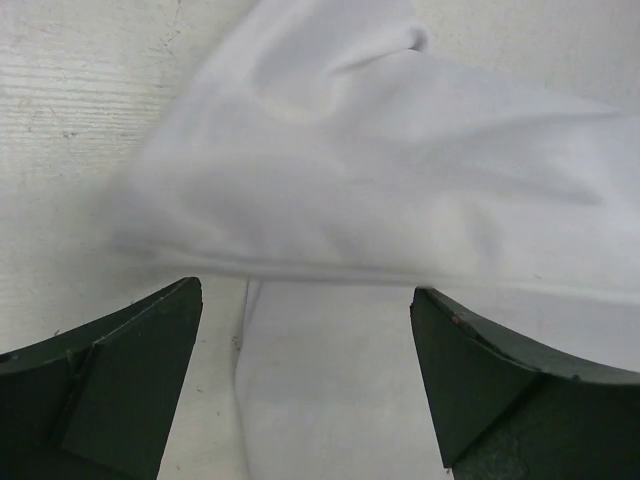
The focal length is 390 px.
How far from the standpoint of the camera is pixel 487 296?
0.331 meters

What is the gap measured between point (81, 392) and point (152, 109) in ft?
0.541

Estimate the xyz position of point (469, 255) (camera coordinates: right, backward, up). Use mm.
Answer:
(116, -299, -8)

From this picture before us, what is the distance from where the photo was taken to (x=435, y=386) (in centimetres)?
11.8

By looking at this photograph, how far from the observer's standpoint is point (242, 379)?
254 mm

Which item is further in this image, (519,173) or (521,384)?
(519,173)

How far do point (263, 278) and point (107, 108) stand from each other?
125 millimetres

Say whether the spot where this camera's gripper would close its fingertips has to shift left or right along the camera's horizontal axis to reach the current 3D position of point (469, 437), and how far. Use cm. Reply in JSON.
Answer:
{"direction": "right", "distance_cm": 4.0}

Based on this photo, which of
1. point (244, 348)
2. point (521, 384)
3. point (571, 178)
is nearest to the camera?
point (521, 384)

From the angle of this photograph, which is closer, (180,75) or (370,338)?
(180,75)

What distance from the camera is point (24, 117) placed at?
0.583 ft

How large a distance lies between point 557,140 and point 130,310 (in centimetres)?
36.8

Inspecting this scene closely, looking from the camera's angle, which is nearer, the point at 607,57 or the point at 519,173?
the point at 519,173

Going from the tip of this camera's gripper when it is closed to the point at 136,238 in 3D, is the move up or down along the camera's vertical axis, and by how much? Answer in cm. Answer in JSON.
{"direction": "up", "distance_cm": 2.0}

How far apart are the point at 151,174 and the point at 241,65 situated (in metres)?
0.078

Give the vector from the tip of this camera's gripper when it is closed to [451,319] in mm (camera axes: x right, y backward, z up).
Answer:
(40, 45, -3)

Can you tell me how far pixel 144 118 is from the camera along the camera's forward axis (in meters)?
0.201

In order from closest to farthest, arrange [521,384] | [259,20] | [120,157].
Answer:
[521,384] < [120,157] < [259,20]

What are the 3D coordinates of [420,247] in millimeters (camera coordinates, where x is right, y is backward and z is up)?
(72, -276, -2)

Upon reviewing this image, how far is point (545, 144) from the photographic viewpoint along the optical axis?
333 millimetres

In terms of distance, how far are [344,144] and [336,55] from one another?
54 mm

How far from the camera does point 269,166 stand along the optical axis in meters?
0.229

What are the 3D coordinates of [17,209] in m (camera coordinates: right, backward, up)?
(-0.141, -0.182, 0.016)

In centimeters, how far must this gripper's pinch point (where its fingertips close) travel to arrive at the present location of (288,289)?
10.7

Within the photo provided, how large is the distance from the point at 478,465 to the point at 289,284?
0.582 feet

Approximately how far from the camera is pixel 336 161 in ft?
0.815

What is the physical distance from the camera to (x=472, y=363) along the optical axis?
90 mm
